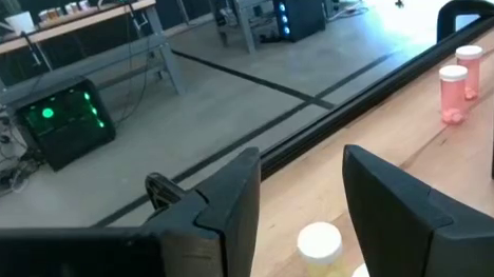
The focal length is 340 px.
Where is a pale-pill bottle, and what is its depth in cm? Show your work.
Pixel: (319, 241)
Edge pixels: (304, 259), (341, 253)
Size in the image = √((341 - 304)² + (259 - 253)²) = 37 px
Actual size ≈ 2.2 cm
Depth = focal length × actual size / size in the image = 340 × 2.2 / 37 = 20.2 cm
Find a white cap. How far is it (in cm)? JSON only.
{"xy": [452, 73], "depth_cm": 35.0}
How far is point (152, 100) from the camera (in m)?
2.606
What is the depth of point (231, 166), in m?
0.088
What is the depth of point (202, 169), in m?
1.672
